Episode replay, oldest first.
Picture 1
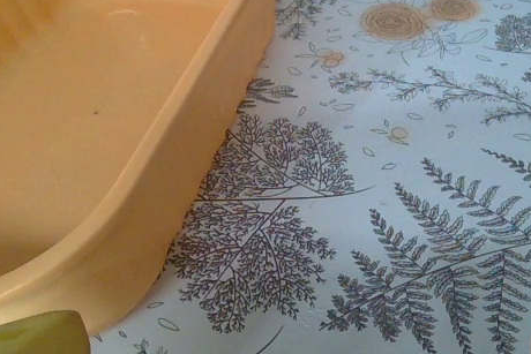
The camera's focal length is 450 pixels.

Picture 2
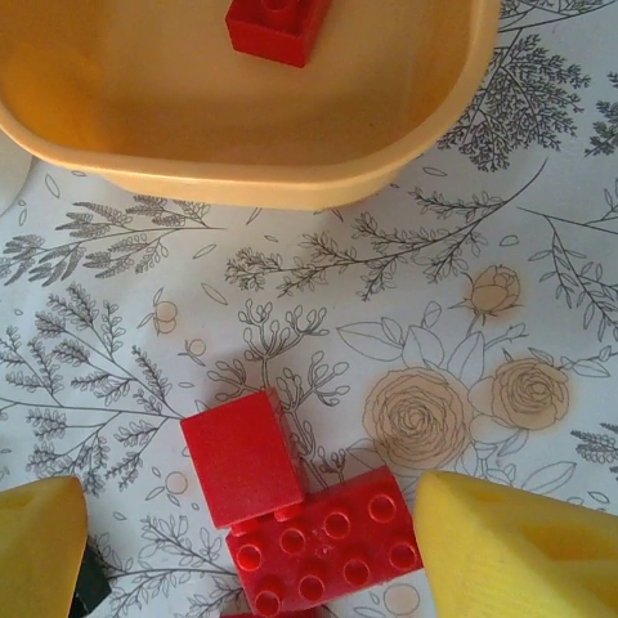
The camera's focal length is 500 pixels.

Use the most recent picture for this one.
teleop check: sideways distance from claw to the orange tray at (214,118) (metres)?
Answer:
0.013 metres to the left.
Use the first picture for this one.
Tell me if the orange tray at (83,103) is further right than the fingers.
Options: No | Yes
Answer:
No
